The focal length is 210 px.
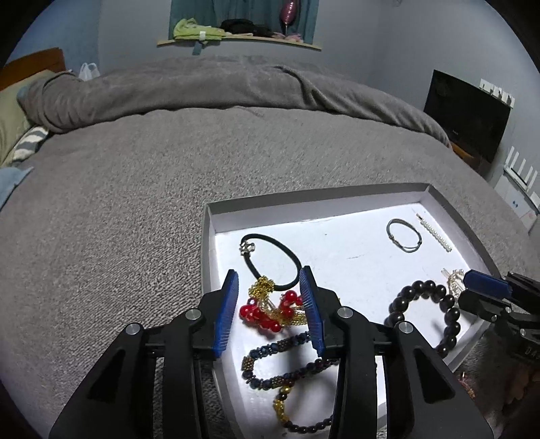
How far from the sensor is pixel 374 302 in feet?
0.478

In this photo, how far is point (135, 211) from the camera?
194mm

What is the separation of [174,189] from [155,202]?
0.092 ft

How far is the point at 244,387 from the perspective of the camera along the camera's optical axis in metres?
0.098

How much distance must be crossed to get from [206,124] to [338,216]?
33.2cm

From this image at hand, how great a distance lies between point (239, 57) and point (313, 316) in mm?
1154

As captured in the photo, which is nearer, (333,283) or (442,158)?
(333,283)

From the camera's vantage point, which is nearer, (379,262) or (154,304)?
(154,304)

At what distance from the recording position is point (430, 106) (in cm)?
106.7

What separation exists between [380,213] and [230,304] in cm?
20.3

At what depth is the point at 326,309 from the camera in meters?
0.081

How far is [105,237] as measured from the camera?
0.163m

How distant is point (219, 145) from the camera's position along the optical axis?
31.7cm

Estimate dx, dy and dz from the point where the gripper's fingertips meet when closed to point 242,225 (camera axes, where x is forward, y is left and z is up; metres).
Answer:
(0.058, 0.025, 0.033)

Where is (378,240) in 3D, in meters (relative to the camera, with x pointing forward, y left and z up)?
(0.193, -0.111, -0.018)

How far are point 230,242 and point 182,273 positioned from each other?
0.164 feet

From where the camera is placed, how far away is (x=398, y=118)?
58.0 cm

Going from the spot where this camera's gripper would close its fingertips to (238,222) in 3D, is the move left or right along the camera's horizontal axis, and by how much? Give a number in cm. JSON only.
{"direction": "left", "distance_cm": 2.8}

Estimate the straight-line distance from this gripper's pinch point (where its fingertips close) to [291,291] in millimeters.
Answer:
27

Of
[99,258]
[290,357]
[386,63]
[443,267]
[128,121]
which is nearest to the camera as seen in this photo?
[290,357]

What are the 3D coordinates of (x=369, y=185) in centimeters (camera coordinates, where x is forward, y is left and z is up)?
(20.1, -10.6, 4.0)

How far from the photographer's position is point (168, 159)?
0.274 m

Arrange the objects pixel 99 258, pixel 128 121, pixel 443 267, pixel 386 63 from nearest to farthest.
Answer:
pixel 99 258 < pixel 443 267 < pixel 128 121 < pixel 386 63

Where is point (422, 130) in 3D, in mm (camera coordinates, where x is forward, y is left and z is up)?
(603, -608, 369)

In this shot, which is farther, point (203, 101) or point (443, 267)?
point (203, 101)

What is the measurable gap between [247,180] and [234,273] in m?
0.158

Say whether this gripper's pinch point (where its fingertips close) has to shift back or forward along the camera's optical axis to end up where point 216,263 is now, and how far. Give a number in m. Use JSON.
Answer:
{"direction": "forward", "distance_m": 0.032}
